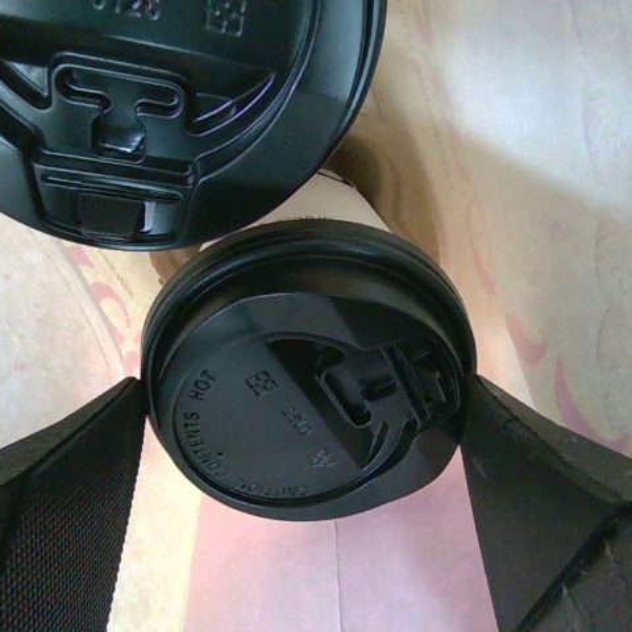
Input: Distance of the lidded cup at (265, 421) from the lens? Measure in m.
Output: 0.134 metres
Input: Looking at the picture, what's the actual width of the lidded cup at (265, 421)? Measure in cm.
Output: 7.8 centimetres
